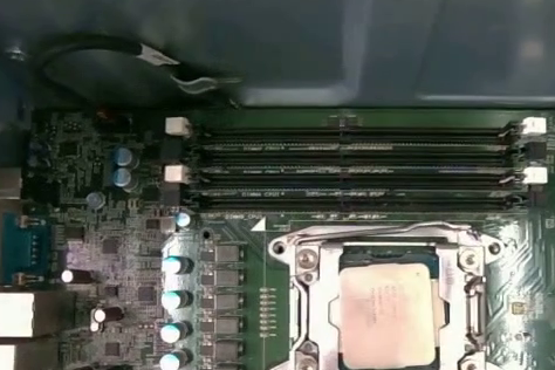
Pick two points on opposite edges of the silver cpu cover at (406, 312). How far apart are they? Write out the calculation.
Actual size: about 8.2 cm
Edge pixels: (290, 312), (484, 312)
Apparent size = 484 - 290 = 194 px
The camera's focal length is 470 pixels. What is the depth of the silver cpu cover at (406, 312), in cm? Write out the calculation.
Distance from the camera = focal length * actual size / apparent size = 470 * 8.2 / 194 = 19.9 cm
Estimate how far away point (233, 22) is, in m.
0.14
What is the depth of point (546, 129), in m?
0.21
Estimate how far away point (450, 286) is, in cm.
19.6
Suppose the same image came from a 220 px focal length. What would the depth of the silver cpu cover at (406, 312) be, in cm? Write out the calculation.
Distance from the camera = focal length * actual size / apparent size = 220 * 8.2 / 194 = 9.3 cm
